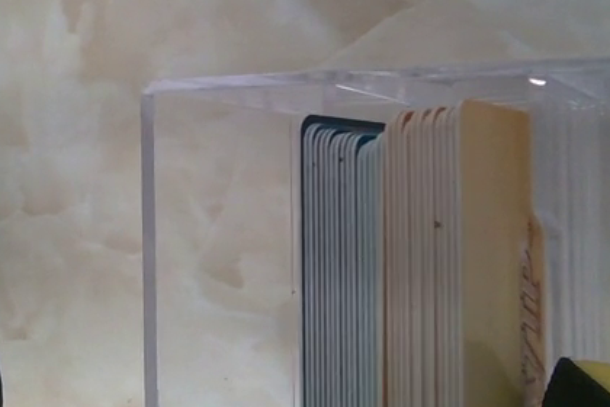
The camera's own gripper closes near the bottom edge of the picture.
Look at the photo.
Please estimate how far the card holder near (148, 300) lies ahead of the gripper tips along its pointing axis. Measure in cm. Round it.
About 8 centimeters.
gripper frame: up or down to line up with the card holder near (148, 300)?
Down.
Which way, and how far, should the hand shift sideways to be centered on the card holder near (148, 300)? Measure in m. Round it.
0.04 meters to the left.
